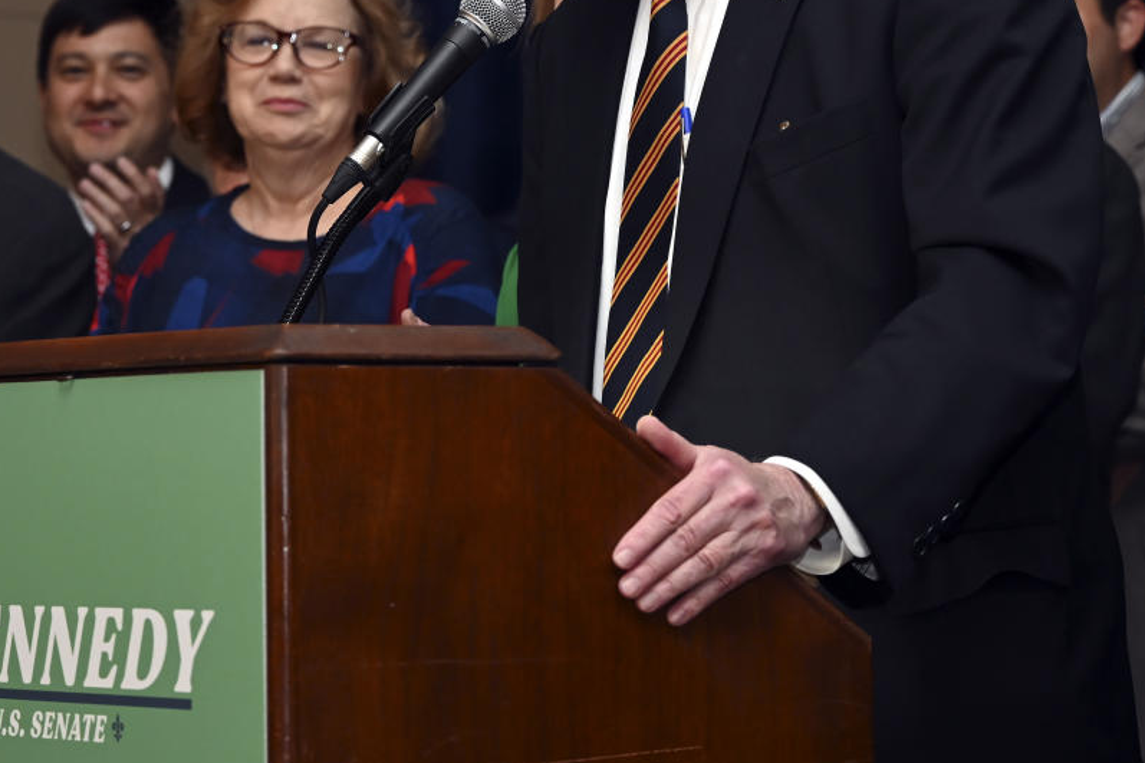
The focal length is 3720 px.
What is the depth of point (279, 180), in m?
3.626
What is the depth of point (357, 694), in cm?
197.9
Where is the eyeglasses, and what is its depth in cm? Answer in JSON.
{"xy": [298, 39], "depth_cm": 366.1}
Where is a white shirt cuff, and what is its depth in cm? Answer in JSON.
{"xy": [833, 533], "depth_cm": 221.6}
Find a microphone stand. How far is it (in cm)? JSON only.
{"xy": [344, 229], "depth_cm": 228.1}
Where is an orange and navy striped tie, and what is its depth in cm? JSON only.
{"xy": [648, 197], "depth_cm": 248.4}
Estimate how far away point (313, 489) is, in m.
1.976
